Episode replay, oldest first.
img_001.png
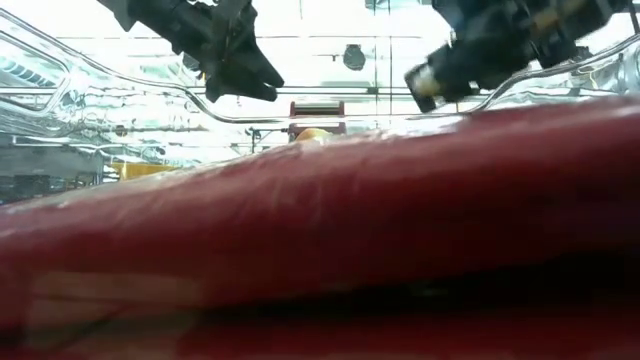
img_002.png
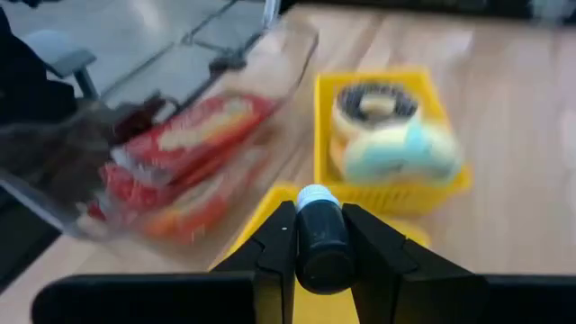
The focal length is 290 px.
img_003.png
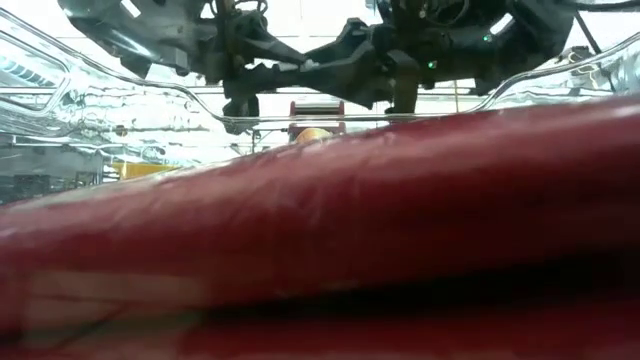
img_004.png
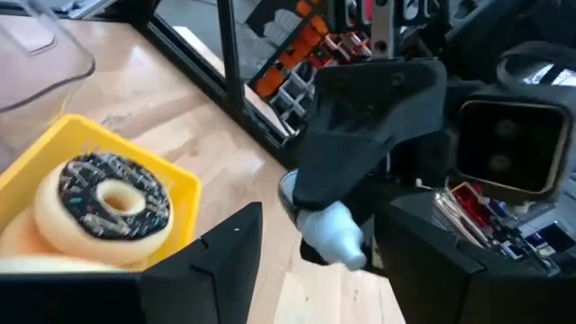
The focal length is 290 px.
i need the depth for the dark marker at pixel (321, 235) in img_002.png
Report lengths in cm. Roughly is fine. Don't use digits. eight centimetres
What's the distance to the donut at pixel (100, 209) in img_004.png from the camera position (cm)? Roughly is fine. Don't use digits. seventeen centimetres
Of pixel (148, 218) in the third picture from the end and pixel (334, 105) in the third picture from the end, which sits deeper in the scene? pixel (334, 105) in the third picture from the end
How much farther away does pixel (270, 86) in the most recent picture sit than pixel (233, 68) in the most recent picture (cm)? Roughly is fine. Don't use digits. one hundred eighty centimetres
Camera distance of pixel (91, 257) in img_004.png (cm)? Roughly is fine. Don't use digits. sixteen centimetres
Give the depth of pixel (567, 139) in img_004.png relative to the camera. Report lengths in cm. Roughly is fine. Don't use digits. thirteen centimetres
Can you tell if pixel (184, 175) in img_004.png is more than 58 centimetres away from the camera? no
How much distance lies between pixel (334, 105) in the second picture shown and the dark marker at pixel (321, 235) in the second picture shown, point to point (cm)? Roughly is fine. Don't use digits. twenty centimetres
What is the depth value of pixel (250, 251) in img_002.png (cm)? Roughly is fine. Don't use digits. seven centimetres
